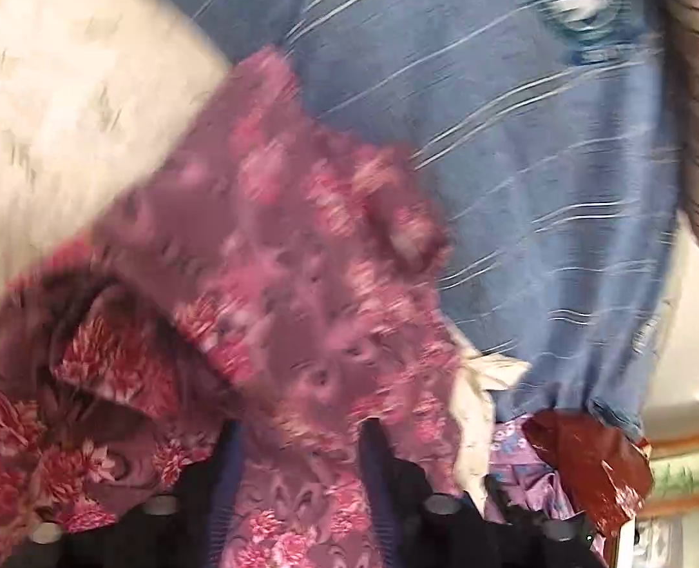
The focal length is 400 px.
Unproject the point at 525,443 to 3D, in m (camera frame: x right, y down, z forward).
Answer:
(0.331, 0.280, 0.635)

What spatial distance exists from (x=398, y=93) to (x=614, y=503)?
764 mm

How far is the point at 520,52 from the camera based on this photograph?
0.815ft

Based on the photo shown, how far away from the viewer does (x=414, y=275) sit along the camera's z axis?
32.3 cm

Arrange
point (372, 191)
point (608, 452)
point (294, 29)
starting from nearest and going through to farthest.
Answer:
point (294, 29) < point (372, 191) < point (608, 452)

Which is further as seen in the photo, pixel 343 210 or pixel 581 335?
pixel 581 335

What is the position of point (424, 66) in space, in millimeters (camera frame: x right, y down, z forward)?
(55, -152, 243)

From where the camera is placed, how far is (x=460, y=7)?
0.717 feet

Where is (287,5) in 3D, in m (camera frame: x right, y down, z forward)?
(-0.031, -0.171, 0.197)

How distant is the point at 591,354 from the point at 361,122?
46.5 centimetres

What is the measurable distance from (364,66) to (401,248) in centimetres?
13.8

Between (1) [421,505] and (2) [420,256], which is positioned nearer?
(1) [421,505]

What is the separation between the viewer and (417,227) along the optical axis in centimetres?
31.5

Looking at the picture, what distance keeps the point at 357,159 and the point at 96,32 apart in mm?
187

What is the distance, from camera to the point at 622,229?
0.35m

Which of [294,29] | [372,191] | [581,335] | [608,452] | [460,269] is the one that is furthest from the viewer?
[608,452]

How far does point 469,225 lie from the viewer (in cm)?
34.2

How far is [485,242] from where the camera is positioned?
358 millimetres

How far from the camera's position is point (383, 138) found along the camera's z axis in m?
0.27

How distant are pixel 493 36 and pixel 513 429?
59.6 centimetres

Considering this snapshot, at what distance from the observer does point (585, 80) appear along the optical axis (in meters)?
0.27

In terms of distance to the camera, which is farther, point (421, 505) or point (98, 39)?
point (98, 39)

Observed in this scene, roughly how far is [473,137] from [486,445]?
0.37m
